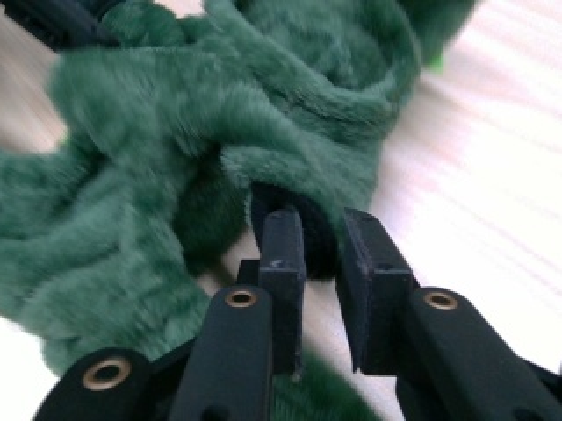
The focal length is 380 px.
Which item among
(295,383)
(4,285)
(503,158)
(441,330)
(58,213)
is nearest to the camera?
(441,330)

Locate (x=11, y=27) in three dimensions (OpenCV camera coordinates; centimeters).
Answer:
(-17.0, -11.6, 23.9)

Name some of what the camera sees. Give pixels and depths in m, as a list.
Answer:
- garment [172,132]: 0.110 m

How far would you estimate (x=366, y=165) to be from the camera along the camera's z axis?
5.48 inches

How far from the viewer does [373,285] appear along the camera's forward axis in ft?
0.239

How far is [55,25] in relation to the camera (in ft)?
0.520

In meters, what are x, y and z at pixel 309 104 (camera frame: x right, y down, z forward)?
(0.010, -0.037, 0.133)

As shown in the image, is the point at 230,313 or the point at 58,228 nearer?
the point at 230,313

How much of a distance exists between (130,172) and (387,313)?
0.085m

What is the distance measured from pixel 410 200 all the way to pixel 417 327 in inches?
4.21

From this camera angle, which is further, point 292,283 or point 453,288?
point 453,288

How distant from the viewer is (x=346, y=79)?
146 mm

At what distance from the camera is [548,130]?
0.177m

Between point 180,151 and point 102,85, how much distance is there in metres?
0.028

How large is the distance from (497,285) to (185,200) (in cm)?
12.0

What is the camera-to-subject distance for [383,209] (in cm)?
16.3

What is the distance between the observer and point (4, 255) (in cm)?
12.7

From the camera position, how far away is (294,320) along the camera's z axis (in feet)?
0.248
